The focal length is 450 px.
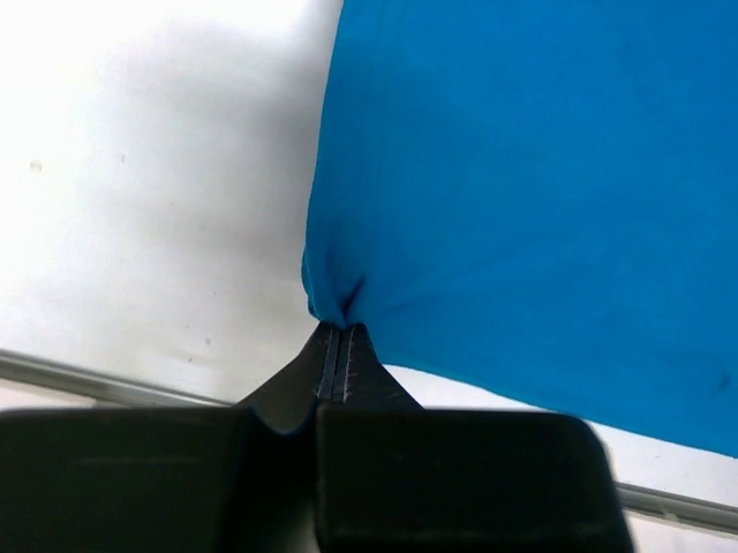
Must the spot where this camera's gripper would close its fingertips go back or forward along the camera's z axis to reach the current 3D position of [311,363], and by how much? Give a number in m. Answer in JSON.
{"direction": "back", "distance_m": 0.045}

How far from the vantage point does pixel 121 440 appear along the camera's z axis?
0.110 feet

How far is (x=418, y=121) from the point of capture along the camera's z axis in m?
0.188

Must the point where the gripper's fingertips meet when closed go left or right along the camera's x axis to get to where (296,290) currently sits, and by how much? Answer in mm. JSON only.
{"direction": "left", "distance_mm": 29}

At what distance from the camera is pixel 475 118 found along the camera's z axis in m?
0.188

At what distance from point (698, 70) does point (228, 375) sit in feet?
0.920

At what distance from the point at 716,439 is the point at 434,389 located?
8.33 inches

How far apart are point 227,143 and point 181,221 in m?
0.048

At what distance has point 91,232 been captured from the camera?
0.224 m

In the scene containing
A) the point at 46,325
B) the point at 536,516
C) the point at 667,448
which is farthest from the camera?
the point at 667,448

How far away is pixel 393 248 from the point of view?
22.0 centimetres

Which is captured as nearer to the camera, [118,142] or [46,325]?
[118,142]

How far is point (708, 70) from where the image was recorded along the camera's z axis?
179 mm

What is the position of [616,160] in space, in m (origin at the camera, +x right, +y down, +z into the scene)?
(0.114, -0.053, 0.199)

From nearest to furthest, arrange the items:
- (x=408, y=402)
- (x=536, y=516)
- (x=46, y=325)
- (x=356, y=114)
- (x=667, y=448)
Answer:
1. (x=536, y=516)
2. (x=408, y=402)
3. (x=356, y=114)
4. (x=46, y=325)
5. (x=667, y=448)

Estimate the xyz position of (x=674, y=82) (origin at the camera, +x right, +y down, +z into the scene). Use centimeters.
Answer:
(12.7, -8.0, 18.1)

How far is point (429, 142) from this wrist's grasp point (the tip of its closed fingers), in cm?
9.4

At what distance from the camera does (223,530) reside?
0.123ft

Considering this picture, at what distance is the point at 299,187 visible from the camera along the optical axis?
0.212m

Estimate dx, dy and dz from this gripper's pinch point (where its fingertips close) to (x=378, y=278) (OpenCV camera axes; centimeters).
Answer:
(1.5, -1.8, 7.8)

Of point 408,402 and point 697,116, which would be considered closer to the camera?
point 408,402

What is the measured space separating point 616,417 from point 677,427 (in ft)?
0.164

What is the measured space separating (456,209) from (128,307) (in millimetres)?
185

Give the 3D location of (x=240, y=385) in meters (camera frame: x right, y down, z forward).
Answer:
(-0.076, 0.067, 0.288)

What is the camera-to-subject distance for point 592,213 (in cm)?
21.4

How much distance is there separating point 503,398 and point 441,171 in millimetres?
163

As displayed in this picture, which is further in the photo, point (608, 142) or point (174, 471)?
point (608, 142)
